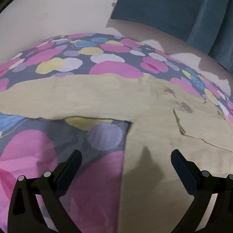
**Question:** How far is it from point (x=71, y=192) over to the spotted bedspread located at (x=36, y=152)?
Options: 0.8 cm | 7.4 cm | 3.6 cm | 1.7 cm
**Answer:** 7.4 cm

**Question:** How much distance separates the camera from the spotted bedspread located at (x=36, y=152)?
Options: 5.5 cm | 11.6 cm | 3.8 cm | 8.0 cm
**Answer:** 11.6 cm

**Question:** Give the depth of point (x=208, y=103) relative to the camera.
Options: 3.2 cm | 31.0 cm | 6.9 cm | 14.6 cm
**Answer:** 31.0 cm

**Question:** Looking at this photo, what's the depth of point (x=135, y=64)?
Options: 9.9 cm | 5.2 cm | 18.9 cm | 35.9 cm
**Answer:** 35.9 cm

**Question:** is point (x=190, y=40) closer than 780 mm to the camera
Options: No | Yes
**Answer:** Yes

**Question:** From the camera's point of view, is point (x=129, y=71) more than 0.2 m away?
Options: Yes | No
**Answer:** Yes

